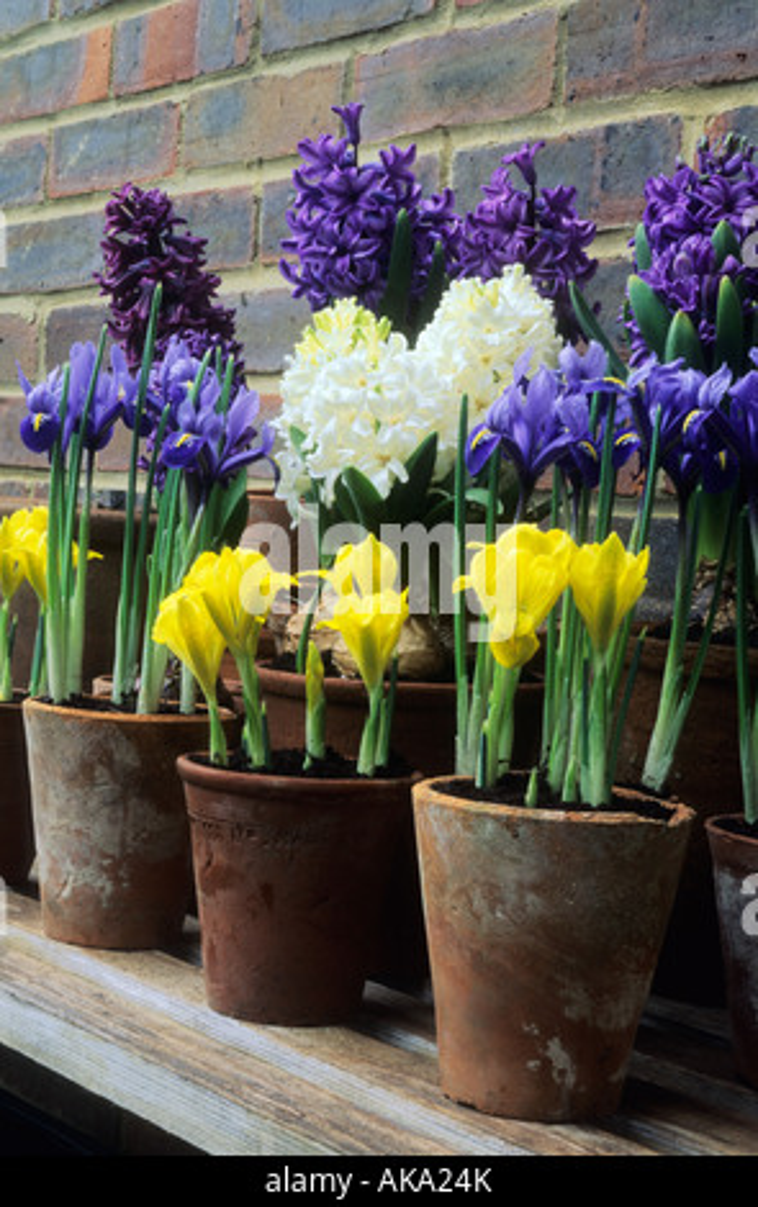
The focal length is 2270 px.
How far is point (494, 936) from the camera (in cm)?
115.1
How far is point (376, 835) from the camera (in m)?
1.276
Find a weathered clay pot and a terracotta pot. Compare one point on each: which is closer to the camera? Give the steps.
Weathered clay pot: at (540, 946), depth: about 114.2 cm
Terracotta pot: at (705, 797), depth: about 132.6 cm
Comparison: 114.2 < 132.6
Closer: weathered clay pot
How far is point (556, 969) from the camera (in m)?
1.142
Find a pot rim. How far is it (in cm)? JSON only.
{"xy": [553, 812], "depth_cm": 114.0}
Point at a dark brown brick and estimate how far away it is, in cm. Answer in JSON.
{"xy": [458, 78], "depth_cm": 179.0}
